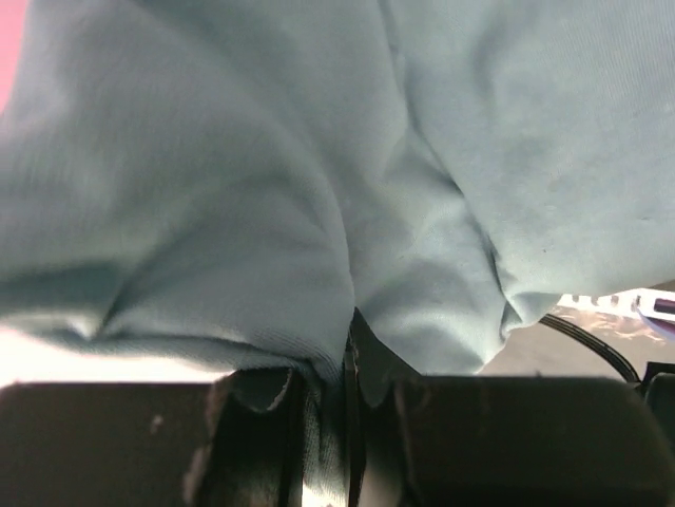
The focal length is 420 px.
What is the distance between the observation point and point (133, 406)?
0.03 meters

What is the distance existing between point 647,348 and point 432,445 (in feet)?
1.10

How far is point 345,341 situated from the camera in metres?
0.10

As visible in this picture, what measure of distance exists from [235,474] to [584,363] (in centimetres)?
39.0

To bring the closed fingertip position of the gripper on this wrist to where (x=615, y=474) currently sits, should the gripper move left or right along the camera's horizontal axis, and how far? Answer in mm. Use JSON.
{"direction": "right", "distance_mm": 23}

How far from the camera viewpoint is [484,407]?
3.2 centimetres

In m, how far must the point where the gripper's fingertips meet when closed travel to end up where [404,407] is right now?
0.12

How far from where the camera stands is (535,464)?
0.03m

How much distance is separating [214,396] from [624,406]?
0.03m

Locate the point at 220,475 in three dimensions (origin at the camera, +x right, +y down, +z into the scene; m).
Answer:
(-0.009, 0.017, 0.031)

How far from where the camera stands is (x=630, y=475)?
2.9 cm

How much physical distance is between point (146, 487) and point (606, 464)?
0.03 meters

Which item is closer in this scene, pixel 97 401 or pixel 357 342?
pixel 97 401

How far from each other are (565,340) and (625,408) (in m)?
0.36

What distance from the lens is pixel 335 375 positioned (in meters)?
0.10

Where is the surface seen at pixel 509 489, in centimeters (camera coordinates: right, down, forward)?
(1.2, 1.6, 2.9)

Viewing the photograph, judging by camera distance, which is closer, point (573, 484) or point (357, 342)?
point (573, 484)

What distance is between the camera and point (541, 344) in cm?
36.4

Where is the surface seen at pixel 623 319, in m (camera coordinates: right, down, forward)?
(0.193, 0.043, 0.277)

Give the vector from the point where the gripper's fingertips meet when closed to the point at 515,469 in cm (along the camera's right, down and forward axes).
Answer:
(1.6, -0.3, -12.0)

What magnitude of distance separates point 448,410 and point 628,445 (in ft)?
0.04

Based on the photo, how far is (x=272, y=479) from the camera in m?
0.05

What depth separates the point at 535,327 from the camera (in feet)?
1.15
